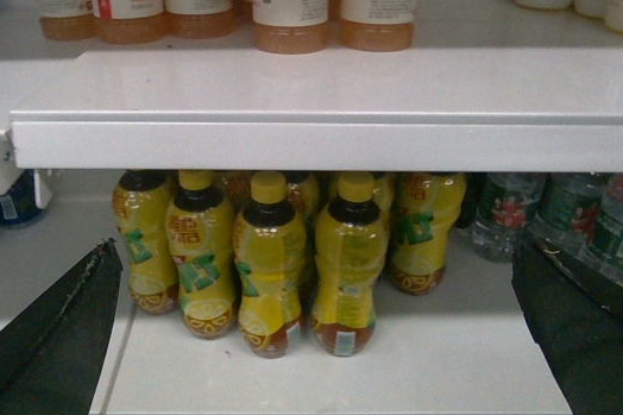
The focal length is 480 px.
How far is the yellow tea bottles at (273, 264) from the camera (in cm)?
43.9
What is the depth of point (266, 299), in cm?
44.5
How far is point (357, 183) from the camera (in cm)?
40.5
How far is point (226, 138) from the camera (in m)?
0.28
